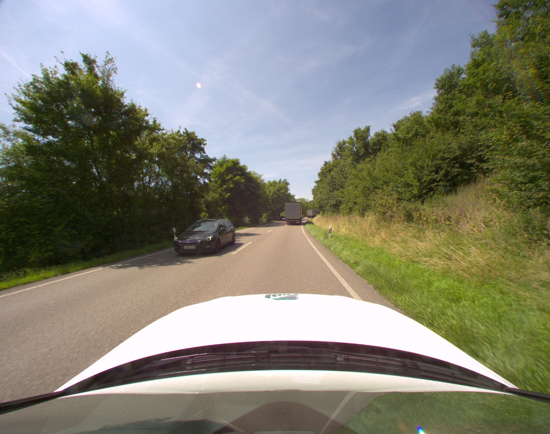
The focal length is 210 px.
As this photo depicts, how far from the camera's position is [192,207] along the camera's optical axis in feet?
64.7

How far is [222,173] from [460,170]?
99.4 ft

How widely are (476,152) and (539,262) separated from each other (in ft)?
31.1

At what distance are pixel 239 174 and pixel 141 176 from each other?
2042 centimetres

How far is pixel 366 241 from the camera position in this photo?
10.0 m

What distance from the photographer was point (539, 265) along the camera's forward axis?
10.4 ft

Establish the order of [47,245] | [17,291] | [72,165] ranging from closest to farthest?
[17,291]
[47,245]
[72,165]

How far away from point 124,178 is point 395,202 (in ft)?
48.4

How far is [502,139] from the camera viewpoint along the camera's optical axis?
5.92 metres

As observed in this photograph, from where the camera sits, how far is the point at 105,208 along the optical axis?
33.7 ft

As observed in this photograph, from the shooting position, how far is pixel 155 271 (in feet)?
19.9

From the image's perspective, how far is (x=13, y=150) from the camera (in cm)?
821

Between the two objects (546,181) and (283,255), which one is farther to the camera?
(283,255)

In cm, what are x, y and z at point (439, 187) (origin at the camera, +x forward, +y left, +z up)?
(1144, -894, 156)

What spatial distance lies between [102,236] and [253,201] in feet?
90.2

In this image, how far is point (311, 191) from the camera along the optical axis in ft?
201

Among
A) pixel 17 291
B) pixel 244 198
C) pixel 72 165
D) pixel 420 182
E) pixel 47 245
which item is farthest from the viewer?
pixel 244 198

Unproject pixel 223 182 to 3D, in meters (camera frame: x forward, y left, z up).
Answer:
(33.14, 8.89, 5.33)

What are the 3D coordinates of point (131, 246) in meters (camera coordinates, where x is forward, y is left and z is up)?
(9.75, 6.99, -1.45)

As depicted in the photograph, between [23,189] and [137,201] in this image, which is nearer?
[23,189]

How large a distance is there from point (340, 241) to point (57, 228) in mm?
11767

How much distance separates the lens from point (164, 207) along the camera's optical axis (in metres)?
15.7
